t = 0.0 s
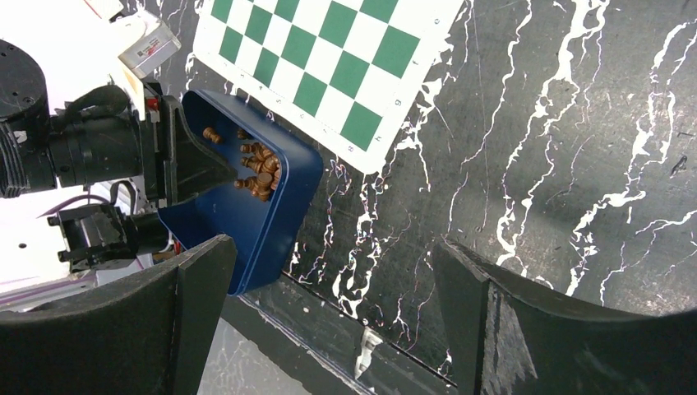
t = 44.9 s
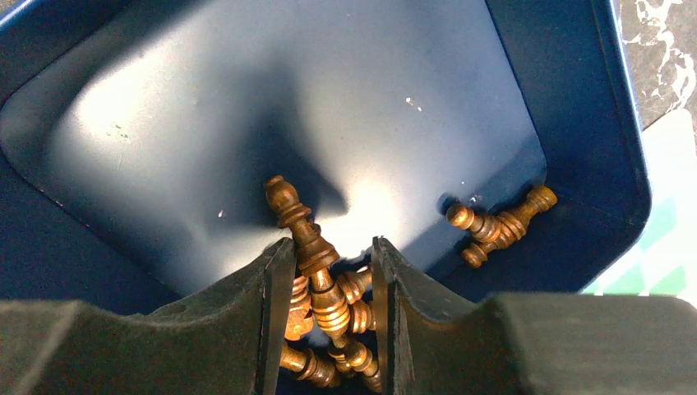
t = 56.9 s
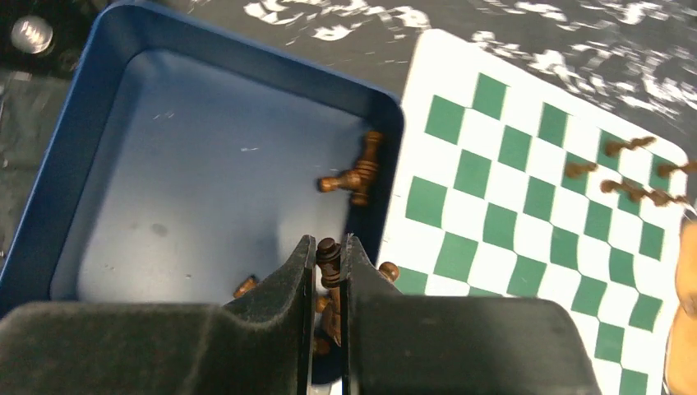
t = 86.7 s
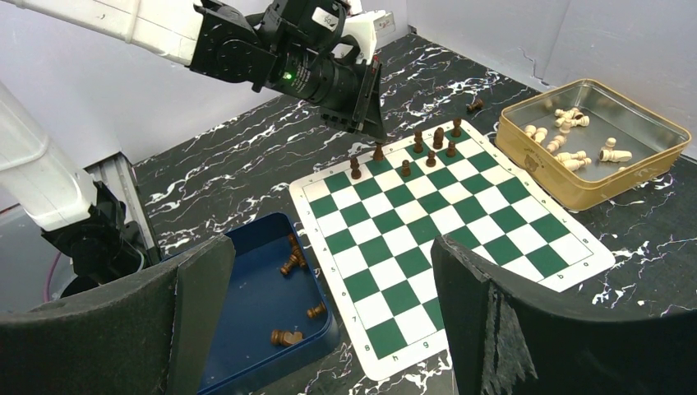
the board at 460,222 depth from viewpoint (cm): 49.5
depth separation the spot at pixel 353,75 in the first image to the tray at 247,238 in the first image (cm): 11.0
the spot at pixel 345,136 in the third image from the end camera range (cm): 15.6
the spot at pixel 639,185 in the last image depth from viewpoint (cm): 49.6
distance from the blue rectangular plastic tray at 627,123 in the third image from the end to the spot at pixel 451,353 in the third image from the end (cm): 13.0
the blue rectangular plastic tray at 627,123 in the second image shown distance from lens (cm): 13.0
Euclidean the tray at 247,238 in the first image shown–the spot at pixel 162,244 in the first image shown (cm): 16.6
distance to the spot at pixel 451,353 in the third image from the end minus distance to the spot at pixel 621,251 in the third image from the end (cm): -10.4
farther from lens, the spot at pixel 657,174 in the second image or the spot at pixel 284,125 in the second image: spot at pixel 657,174 in the second image
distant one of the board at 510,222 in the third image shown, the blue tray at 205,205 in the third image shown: board
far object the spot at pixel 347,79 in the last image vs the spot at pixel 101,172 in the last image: spot at pixel 101,172 in the last image
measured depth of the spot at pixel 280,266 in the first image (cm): 42.7
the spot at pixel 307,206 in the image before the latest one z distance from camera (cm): 26.2
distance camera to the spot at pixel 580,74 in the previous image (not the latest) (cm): 35.4
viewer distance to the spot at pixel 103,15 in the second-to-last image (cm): 18.3
